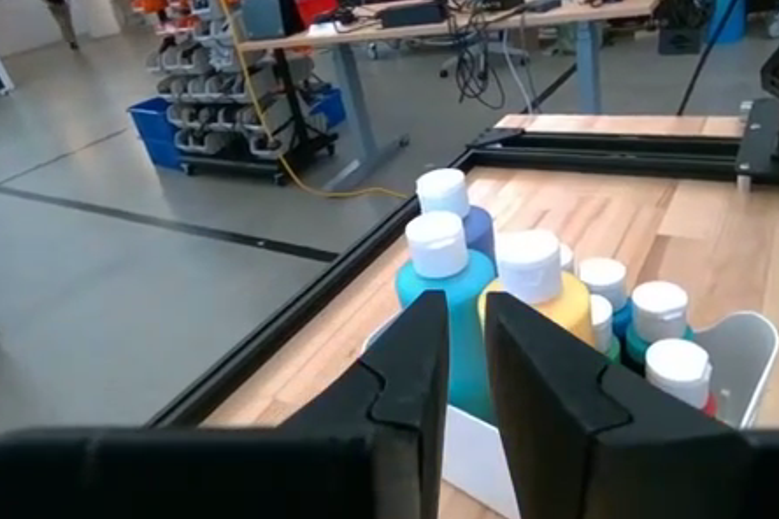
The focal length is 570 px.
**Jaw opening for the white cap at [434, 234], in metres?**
Probably around 0.026 m.

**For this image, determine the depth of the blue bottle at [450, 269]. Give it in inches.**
The depth is 10.6 in.

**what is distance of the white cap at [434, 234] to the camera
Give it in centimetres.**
The white cap at [434, 234] sits about 26.6 cm away.

